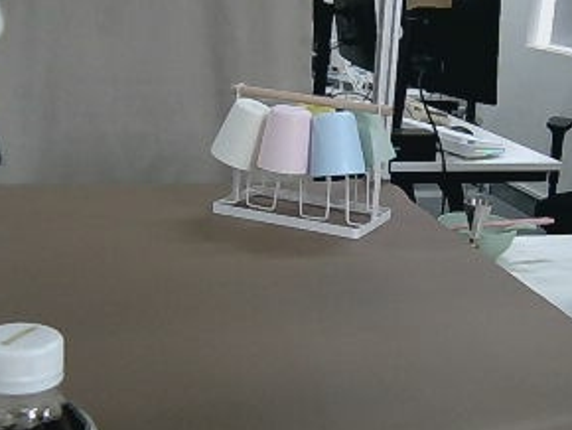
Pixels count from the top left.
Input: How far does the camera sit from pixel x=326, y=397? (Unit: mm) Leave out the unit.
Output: 782
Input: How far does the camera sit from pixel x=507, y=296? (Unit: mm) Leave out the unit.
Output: 1034
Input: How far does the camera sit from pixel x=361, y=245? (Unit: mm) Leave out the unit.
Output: 1208
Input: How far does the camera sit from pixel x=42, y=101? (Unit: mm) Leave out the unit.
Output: 1990
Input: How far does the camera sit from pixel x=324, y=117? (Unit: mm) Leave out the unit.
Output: 1222
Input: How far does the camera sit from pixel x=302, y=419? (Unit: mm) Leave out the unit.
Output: 742
